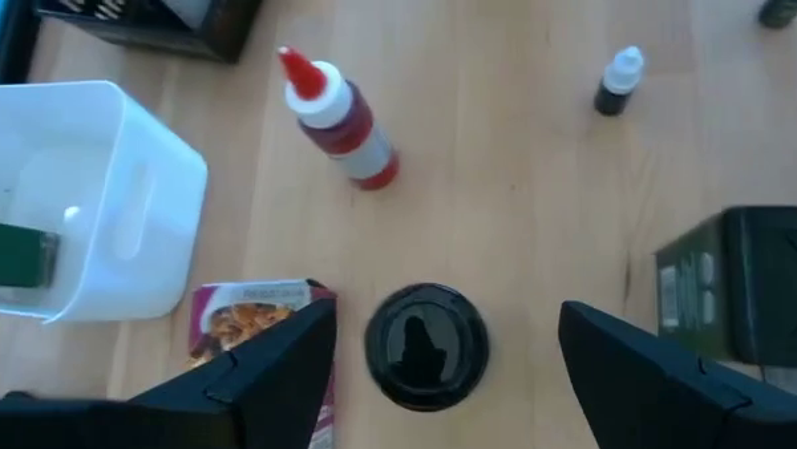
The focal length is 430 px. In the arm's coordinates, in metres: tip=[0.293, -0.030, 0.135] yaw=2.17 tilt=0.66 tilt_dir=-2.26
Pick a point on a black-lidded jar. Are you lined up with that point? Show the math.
Black-lidded jar: pixel (427, 347)
Going straight down, the gripper lands at: (461, 330)
Offset right in the picture ≈ -0.012 m
Offset up in the picture ≈ -0.005 m
Picture right, in the arm's axes = (cos(yaw), sin(yaw)) = (cos(2.17), sin(2.17)) = (-0.564, 0.826)
Picture up, in the arm's axes = (-sin(yaw), cos(yaw)) = (-0.826, -0.564)
Move = offset right × picture right + offset up × picture up = -0.012 × (-0.564, 0.826) + (-0.005) × (-0.826, -0.564) = (0.011, -0.007) m
Goal = tip + move = (0.293, -0.030) + (0.011, -0.007) = (0.304, -0.037) m
Distance to move = √(0.011² + (-0.007)²) = 0.013 m
Lined up (within 0.02 m)? 0.013 < 0.02, so yes
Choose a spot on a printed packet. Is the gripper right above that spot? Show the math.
Printed packet: pixel (250, 319)
Going straight down, the gripper lands at: (461, 330)
Offset right in the picture ≈ -0.121 m
Offset up in the picture ≈ 0.013 m
Picture right, in the arm's axes = (cos(yaw), sin(yaw)) = (cos(2.17), sin(2.17)) = (-0.564, 0.826)
Picture up, in the arm's axes = (-sin(yaw), cos(yaw)) = (-0.826, -0.564)
Move = offset right × picture right + offset up × picture up = -0.121 × (-0.564, 0.826) + 0.013 × (-0.826, -0.564) = (0.058, -0.107) m
Goal = tip + move = (0.293, -0.030) + (0.058, -0.107) = (0.351, -0.137) m
Distance to move = √(0.058² + (-0.107)²) = 0.122 m
Lined up (within 0.02 m)? 0.122 ≥ 0.02, so no
